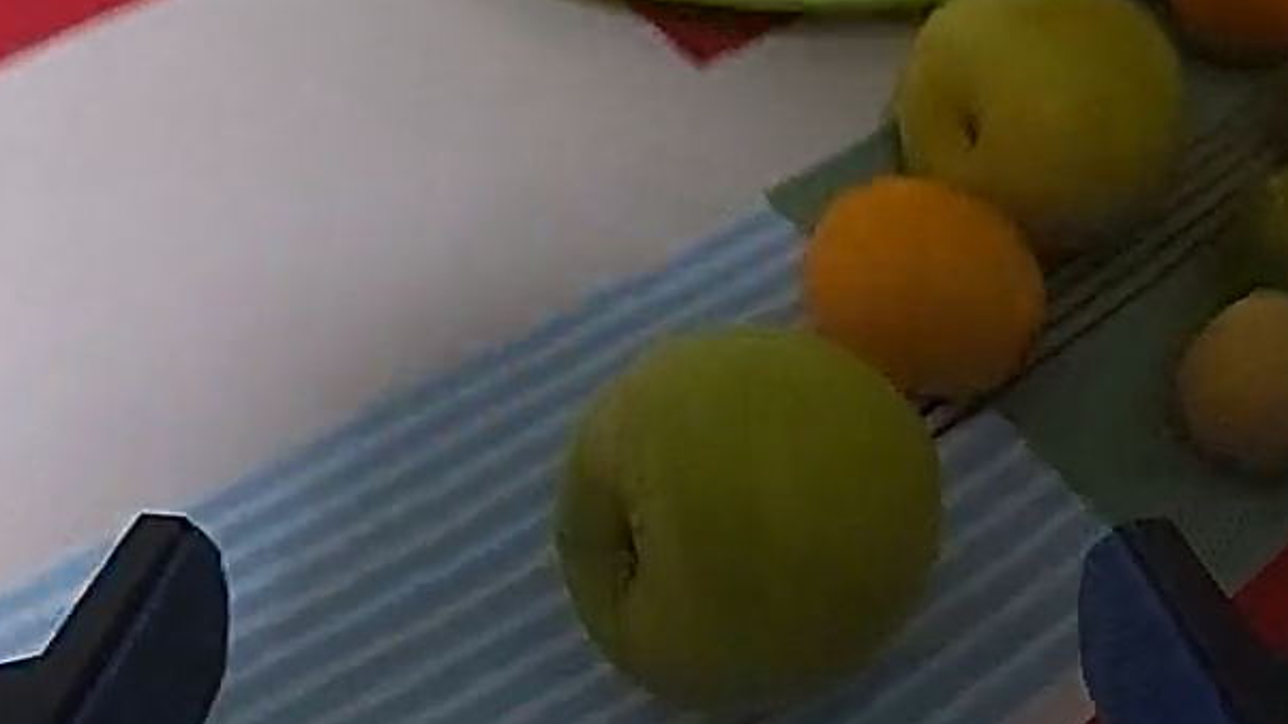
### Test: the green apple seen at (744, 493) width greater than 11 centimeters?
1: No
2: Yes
1

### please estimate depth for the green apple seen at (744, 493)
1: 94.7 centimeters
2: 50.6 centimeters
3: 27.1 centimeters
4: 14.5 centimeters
4

